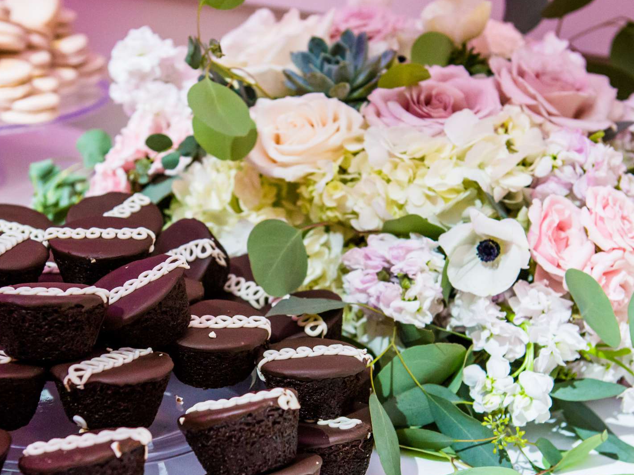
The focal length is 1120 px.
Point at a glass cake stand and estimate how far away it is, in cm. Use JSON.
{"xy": [159, 474], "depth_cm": 46.1}
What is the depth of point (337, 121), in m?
0.558
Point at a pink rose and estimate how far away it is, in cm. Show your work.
Location: (433, 100)
Edge pixels: (364, 111), (497, 89)
Apparent size = √((497 − 364)² + (111 − 89)²) = 135 px
Actual size ≈ 6.8 cm
Depth = focal length × actual size ÷ apparent size = 1120 × 6.8 ÷ 135 = 56.4 cm
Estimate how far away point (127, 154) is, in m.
0.646
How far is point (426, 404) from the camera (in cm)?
51.1
